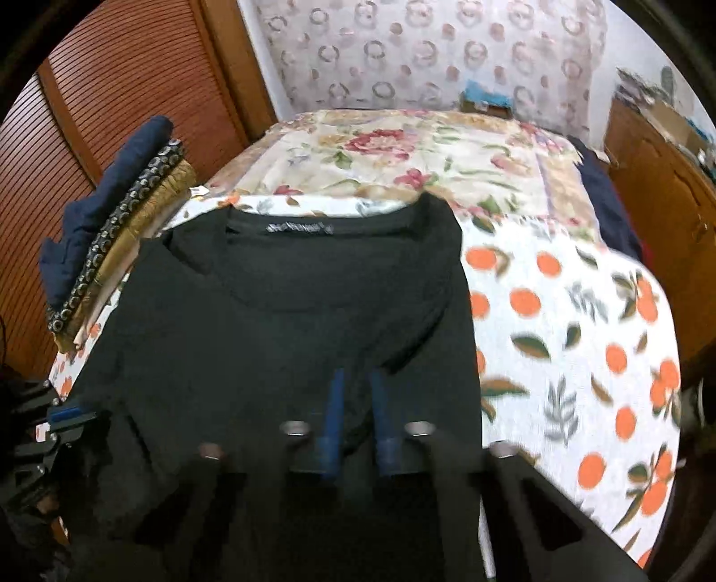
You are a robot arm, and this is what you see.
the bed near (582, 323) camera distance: 15.1 centimetres
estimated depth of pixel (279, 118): 179.7 centimetres
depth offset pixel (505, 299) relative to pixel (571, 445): 5.6 centimetres
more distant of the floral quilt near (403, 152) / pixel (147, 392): The floral quilt near (403, 152)
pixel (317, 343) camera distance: 15.9 centimetres
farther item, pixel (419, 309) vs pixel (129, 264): Pixel (129, 264)
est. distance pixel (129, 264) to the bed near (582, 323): 40.5 centimetres
